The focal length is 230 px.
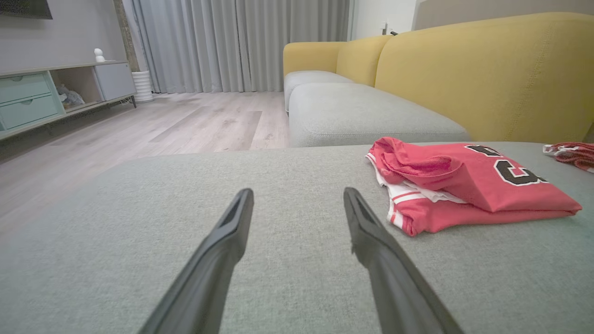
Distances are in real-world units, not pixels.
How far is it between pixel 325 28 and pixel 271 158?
11.700ft

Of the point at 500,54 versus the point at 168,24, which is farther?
the point at 168,24

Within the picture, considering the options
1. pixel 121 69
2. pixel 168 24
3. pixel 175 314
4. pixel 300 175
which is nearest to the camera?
pixel 175 314

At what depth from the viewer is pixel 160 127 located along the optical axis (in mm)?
1849

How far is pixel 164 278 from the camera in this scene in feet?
0.619

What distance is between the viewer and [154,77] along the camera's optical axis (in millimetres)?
3376

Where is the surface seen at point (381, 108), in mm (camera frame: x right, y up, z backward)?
(299, 241, -797)

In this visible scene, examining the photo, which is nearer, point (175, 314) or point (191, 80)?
point (175, 314)

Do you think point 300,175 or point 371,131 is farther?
point 371,131

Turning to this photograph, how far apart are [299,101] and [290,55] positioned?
204.9cm

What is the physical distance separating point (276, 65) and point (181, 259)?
3672 millimetres

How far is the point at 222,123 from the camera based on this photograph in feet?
6.395

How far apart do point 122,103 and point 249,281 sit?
344.7 centimetres

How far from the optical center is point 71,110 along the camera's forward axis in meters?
1.742

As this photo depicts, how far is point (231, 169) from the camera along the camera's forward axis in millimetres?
360

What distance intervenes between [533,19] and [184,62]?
150.43 inches

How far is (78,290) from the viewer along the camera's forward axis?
0.587 feet

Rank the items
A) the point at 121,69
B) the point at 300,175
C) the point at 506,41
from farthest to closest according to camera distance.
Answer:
the point at 121,69 > the point at 506,41 > the point at 300,175

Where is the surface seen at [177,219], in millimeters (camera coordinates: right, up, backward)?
(-133, -48, -252)

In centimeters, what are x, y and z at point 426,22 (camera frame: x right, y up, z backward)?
(86.8, 103.8, -147.1)

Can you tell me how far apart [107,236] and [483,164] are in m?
0.442

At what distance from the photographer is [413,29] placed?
63.93 inches

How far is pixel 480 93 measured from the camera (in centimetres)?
71.1
